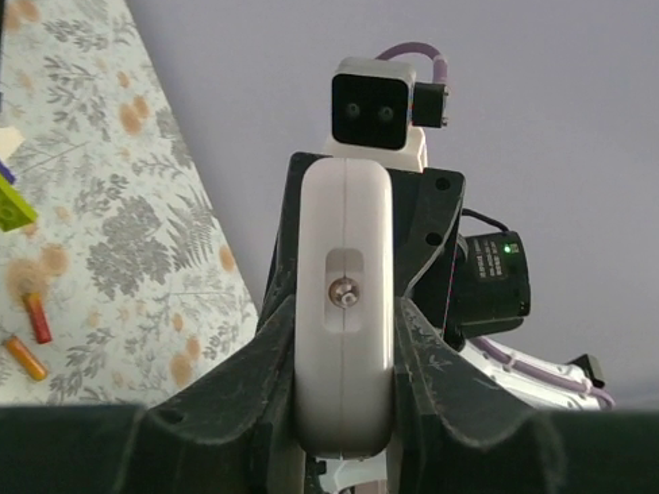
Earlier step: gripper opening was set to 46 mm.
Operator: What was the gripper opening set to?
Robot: The gripper opening was set to 46 mm.
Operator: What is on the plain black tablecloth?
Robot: The cloth isn't plain black; it's pale with a leafy pattern.
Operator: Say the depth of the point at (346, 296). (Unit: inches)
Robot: 3.9 inches
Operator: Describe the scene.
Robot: A white and black robot arm or gripper with cables and a small camera-like module fills the middle of the view. To the left is a surface with a pale leaf and flower pattern, holding a few small colorful objects. The background is a plain greyish surface.
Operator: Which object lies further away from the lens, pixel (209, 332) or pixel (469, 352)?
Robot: pixel (209, 332)
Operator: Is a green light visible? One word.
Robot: Yes
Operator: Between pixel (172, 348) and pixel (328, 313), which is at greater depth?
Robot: pixel (172, 348)
